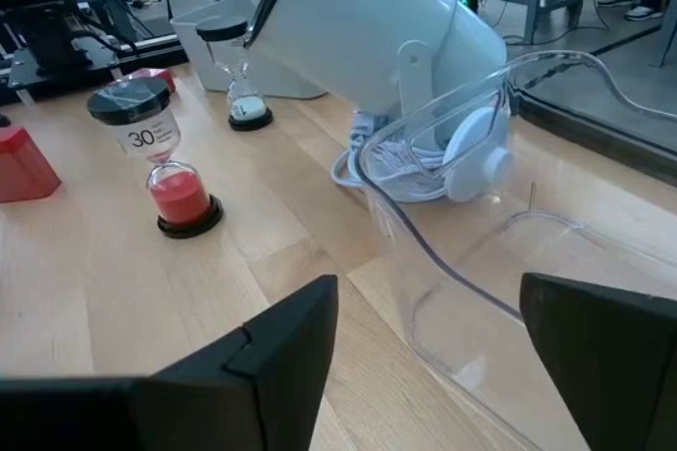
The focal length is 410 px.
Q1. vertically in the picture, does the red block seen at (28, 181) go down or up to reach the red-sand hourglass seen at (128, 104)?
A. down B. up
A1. B.

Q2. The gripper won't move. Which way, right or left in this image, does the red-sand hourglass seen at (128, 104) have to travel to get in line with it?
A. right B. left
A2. A.

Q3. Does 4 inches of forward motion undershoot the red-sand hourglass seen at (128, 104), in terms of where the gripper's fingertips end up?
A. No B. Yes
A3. B.

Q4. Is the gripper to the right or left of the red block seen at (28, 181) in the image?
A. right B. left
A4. A.

